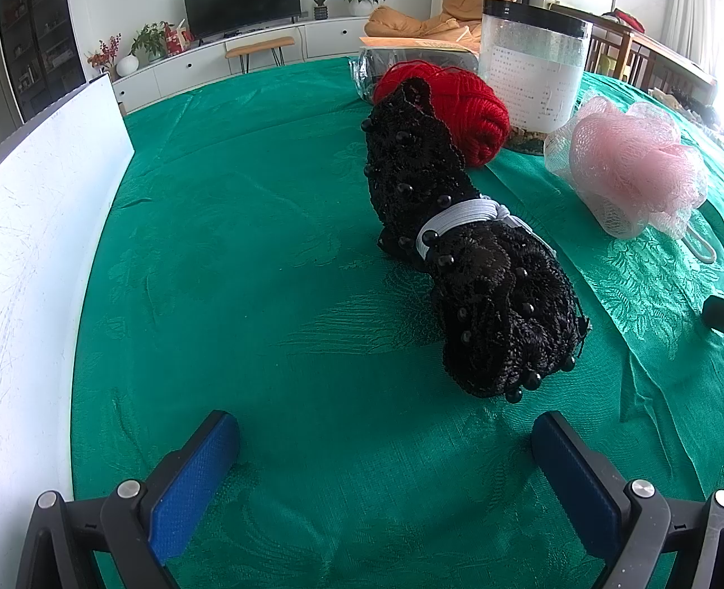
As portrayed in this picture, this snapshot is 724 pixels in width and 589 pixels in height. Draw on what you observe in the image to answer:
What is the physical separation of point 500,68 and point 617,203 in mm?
125

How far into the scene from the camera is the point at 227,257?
0.164 m

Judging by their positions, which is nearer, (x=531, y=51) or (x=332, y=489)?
(x=332, y=489)

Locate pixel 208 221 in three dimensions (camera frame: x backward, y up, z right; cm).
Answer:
(-18.5, 4.3, -9.0)

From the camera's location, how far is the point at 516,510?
0.278 ft

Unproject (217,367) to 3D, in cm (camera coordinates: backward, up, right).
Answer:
(-12.4, -2.8, -5.7)

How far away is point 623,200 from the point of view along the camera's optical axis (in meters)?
0.142

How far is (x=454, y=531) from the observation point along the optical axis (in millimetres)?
83

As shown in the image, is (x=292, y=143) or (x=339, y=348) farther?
(x=292, y=143)

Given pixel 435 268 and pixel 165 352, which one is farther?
pixel 165 352

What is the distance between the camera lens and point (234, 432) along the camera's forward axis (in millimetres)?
103

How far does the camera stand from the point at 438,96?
180 mm

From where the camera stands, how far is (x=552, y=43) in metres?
0.156

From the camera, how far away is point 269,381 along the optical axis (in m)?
0.120

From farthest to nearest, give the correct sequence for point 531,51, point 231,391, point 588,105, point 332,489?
point 531,51
point 588,105
point 231,391
point 332,489

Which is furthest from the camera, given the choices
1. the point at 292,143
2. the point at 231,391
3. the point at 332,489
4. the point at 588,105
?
the point at 292,143

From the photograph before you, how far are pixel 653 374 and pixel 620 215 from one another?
3.61 inches

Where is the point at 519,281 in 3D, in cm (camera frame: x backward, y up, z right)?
(-9.4, 0.4, 4.6)

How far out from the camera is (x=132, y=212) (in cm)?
20.4

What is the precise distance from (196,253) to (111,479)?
11.8 centimetres

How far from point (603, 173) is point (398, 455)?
0.565 ft

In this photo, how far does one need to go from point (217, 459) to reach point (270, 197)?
0.149 meters

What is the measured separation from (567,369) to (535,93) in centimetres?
19.6
